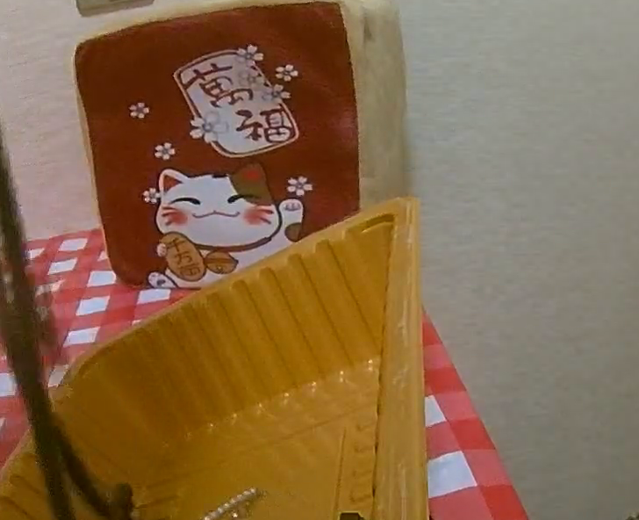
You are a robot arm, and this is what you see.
**How far is it from the surface at 299,191 over to the surface at 236,60? Answer in cm. Number only.**
10.9

**Tell me how far into the scene the surface at 8,44 sits, measured from the camera. Answer in cm. Number only.**
64.5

**Estimate the real-world distance between the surface at 8,44 and the surface at 534,165. Answer in cm. Number only.**
62.8

**Can you tell how far the surface at 236,60 is from the camera? Answer in cm. Number only.**
46.3

**Where along the depth axis is the surface at 501,494, counting from the camera? Answer in cm. Number only.**
28.6

**The surface at 534,165 — depth? Answer in cm. Number only.**
76.0

